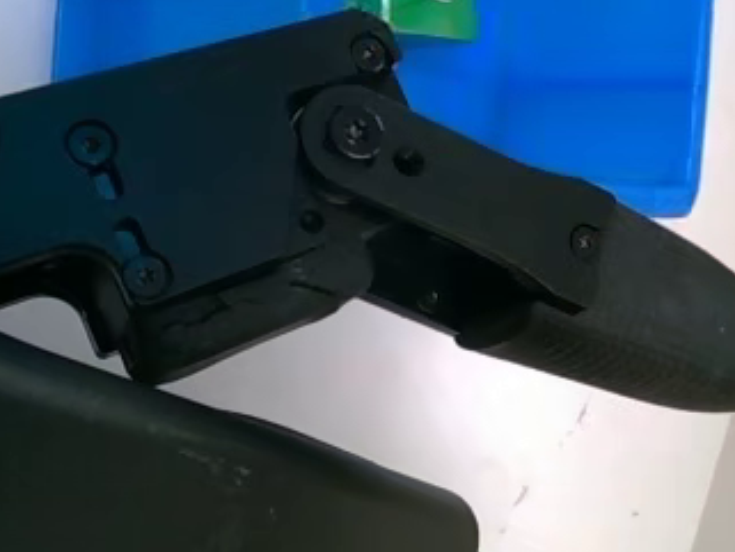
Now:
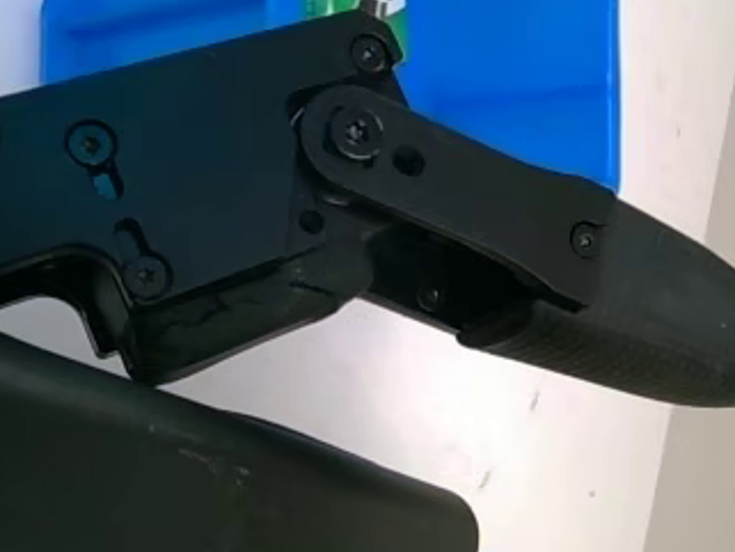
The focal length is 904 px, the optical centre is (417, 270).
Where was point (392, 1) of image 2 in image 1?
out of view
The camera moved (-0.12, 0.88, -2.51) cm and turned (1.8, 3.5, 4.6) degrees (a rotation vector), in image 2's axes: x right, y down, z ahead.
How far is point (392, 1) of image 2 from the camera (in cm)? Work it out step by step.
In image 1: out of view, so can't triangulate
Estimated depth ≈ 24.4 cm
